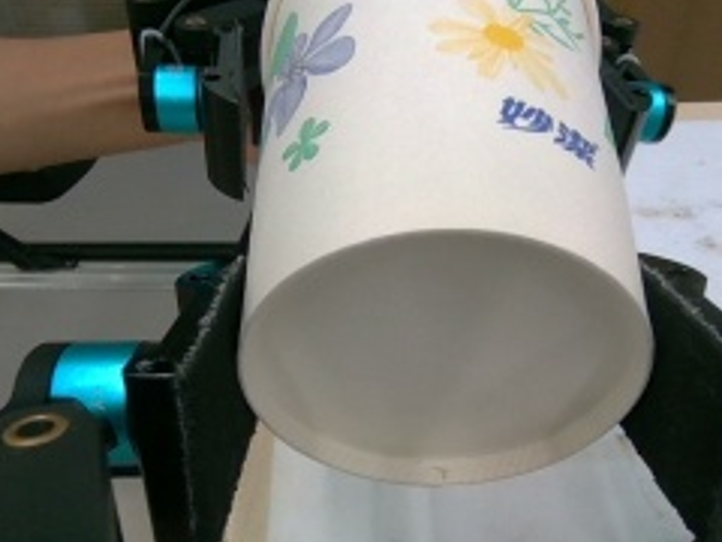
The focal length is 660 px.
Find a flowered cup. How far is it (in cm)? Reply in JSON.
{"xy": [446, 338], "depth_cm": 7.9}
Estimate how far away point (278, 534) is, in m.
0.231
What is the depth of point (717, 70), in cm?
181.9
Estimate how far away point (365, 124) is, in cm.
7.4
